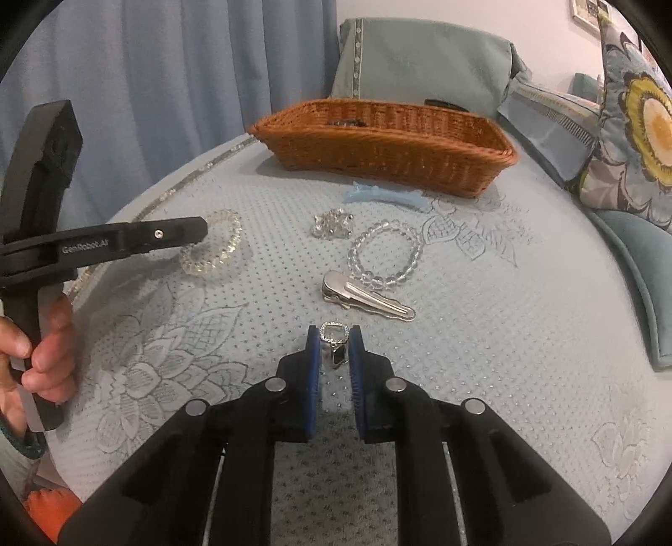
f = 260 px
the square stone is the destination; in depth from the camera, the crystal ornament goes closer
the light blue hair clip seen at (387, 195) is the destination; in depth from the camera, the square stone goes farther
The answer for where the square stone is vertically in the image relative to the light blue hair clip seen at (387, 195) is down.
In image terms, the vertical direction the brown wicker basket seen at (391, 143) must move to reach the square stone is down.
